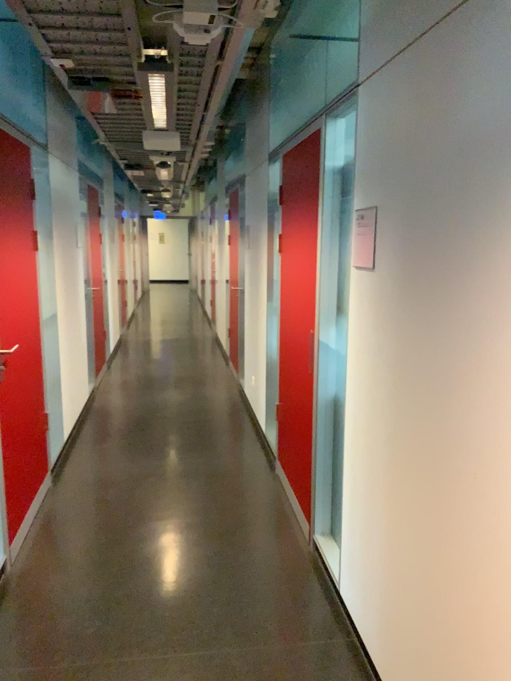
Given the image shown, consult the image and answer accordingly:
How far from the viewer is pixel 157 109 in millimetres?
3135

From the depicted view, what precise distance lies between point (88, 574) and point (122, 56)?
2.31 m

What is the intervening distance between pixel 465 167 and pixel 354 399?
108 centimetres

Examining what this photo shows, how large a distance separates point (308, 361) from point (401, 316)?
1.37 metres

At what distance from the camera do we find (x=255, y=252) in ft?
14.8

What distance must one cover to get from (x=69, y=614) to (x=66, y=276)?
2.53 metres

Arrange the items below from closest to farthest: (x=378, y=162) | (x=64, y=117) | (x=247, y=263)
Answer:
(x=378, y=162)
(x=64, y=117)
(x=247, y=263)

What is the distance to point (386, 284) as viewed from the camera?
1.86m

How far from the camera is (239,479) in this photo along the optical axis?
12.5 ft

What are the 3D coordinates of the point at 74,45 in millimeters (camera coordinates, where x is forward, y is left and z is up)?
(2219, 700, 1121)

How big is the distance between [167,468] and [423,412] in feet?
8.88

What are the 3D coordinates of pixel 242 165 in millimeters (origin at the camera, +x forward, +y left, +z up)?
(4816, 103, 1421)

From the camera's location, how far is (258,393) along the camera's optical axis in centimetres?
458

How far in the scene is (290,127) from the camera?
13.4 feet

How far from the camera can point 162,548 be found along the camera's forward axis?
2.94 meters

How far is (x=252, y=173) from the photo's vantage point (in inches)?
176

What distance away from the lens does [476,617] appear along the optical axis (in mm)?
1320

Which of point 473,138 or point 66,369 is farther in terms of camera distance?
point 66,369

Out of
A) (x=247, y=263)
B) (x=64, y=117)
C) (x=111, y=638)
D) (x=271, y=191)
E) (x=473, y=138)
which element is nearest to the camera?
(x=473, y=138)

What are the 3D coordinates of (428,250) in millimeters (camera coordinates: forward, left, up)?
(1543, -471, 225)

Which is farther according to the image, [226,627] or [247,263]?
[247,263]

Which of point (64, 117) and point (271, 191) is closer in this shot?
point (271, 191)

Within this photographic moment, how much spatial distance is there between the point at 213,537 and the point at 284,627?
78 centimetres
